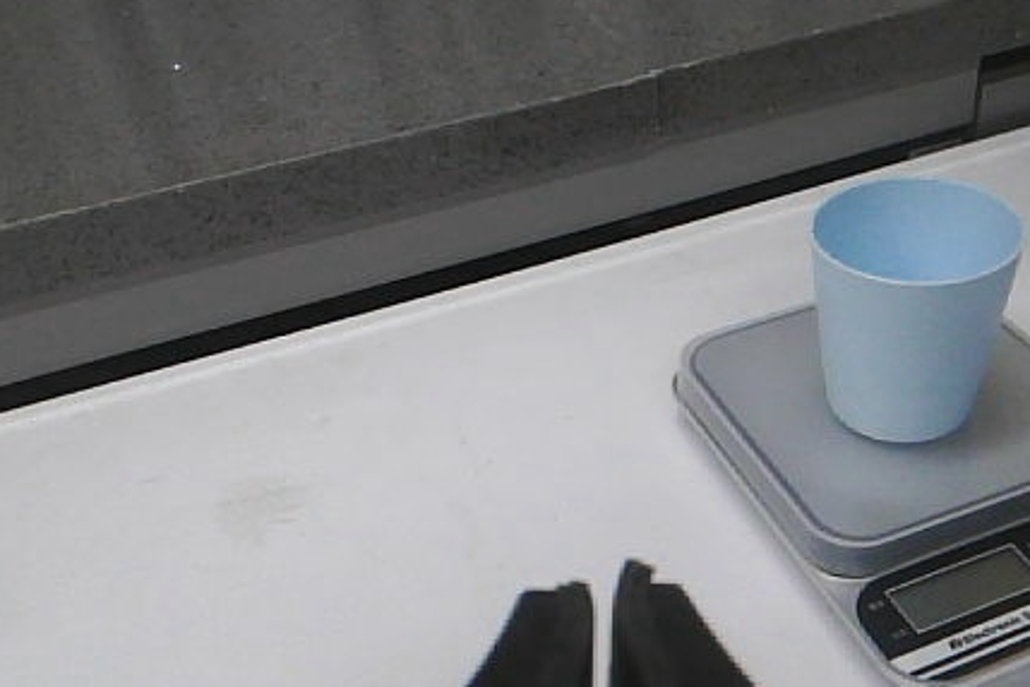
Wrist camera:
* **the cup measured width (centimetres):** 6
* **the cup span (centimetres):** 10
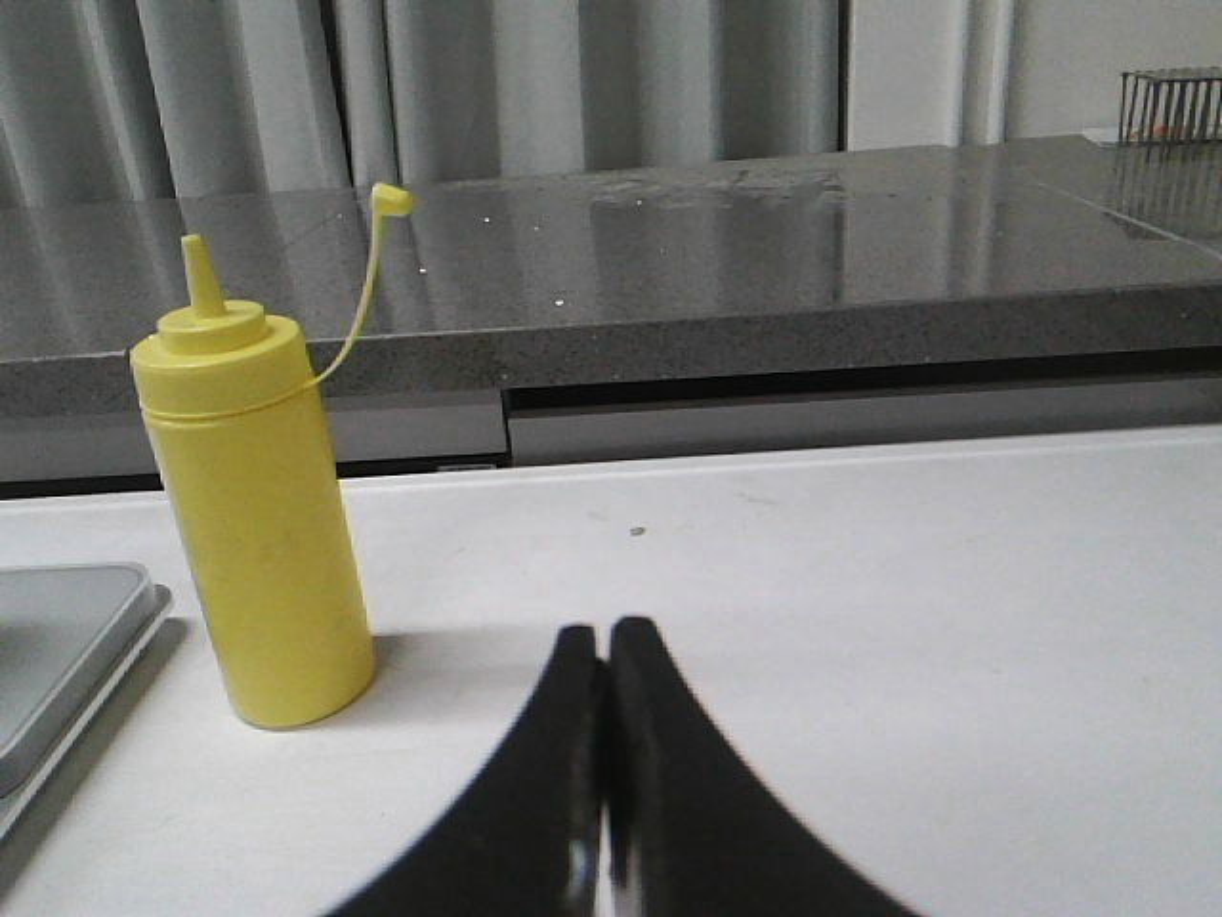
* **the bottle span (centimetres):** 20
